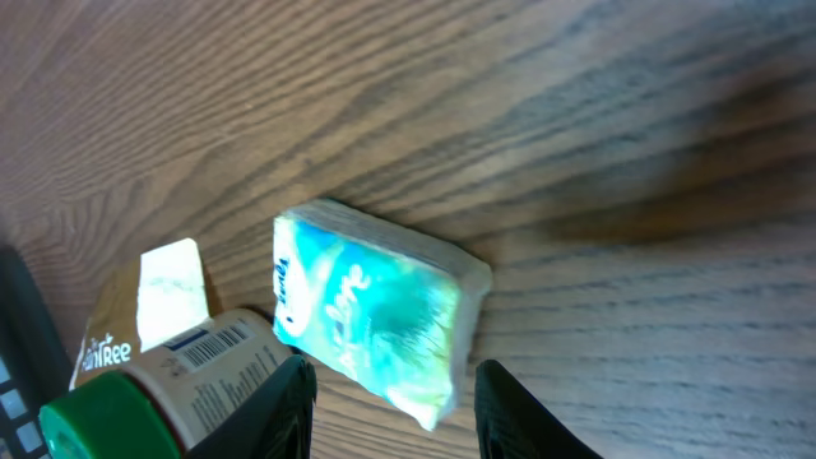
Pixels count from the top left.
Is the packet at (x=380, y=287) offset from the gripper's forward axis by at most 2 cm? Format: JSON Answer: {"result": true}
Which way along the image's horizontal axis does the packet need to go to meet the green cap at (x=100, y=422)? Reply with left or right. Format: JSON Answer: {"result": "left"}
Which vertical direction, in this photo, should the gripper move to put distance between itself and the green cap at (x=100, y=422)? Format: JSON Answer: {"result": "up"}
